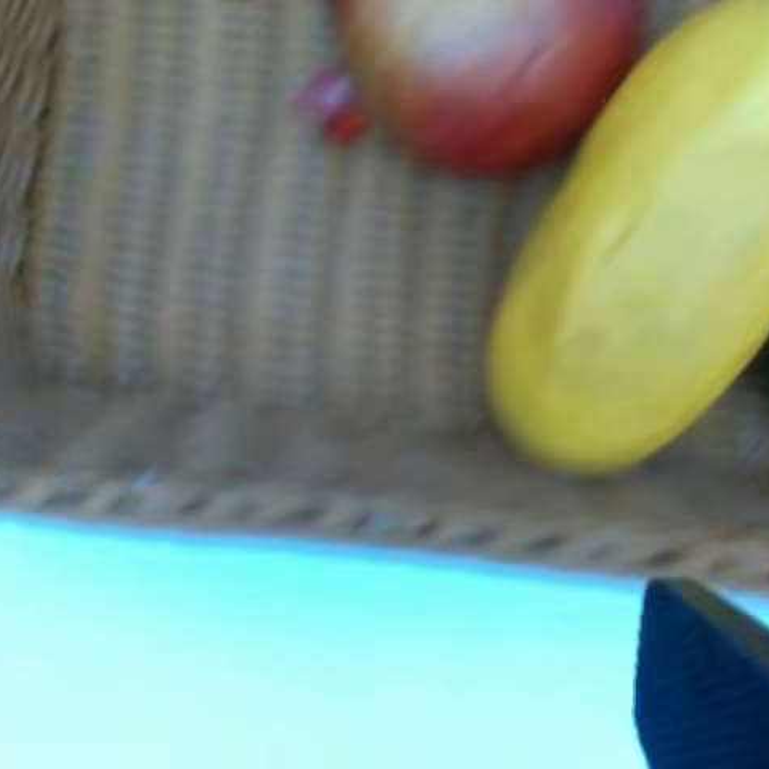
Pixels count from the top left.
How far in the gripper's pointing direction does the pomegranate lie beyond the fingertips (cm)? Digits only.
15.2

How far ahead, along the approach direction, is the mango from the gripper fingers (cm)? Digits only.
11.3

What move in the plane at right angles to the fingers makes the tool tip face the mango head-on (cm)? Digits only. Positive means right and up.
[8.4, 1.2]

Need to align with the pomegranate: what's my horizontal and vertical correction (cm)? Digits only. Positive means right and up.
[5.5, 5.0]

